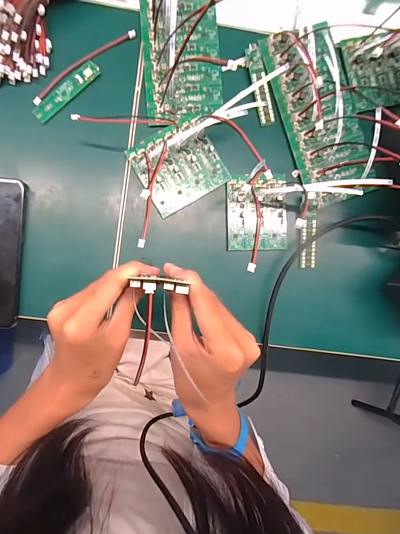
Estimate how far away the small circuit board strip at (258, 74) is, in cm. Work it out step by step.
Edge pixels: (250, 43), (268, 125)
True span ≈ 9.3 cm
Span in the image = √((268 − 250)² + (125 − 43)²) = 84 px
Focal length ≈ 310 px
Depth = focal length × true span ÷ span in the image = 310 × 9.3 ÷ 84 = 34.3 cm
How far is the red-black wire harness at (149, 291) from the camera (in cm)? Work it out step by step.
Edge pixels: (134, 280), (137, 385)
True span ≈ 7.3 cm
Span in the image = √((137 − 134)² + (385 − 280)²) = 105 px
Depth = focal length × true span ÷ span in the image = 310 × 7.3 ÷ 105 = 21.6 cm
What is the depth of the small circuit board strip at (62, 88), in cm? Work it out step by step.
Edge pixels: (35, 117), (96, 64)
True span ≈ 8.6 cm
Span in the image = √((96 − 35)² + (117 − 64)²) = 81 px
Depth = focal length × true span ÷ span in the image = 310 × 8.6 ÷ 81 = 32.9 cm
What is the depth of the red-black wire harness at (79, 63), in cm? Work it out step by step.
Edge pixels: (32, 101), (134, 30)
True span ≈ 13.5 cm
Span in the image = √((134 − 32)² + (101 − 30)²) = 124 px
Depth = focal length × true span ÷ span in the image = 310 × 13.5 ÷ 124 = 33.8 cm
